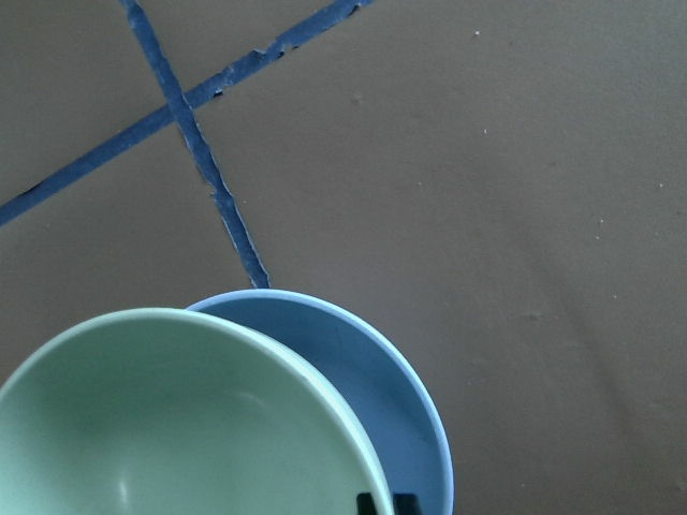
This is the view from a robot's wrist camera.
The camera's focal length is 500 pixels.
From this vantage point, how far off is the surface at x=17, y=67?
Answer:
26.6 centimetres
Tell me the distance from the viewpoint to the surface at x=450, y=77.
Answer:
22.3 centimetres
If you stretched a string from the surface at x=515, y=133 straight to the surface at x=363, y=138, how long would it be?
Answer:
6.8 centimetres
I need to know: is the surface at x=363, y=138 over 40 centimetres from the camera? True or false?
Answer:
false
What distance separates the surface at x=515, y=133 from the camera?
Answer:
21.8 centimetres
Depth reading at the surface at x=438, y=132?
Answer:
22.4 centimetres
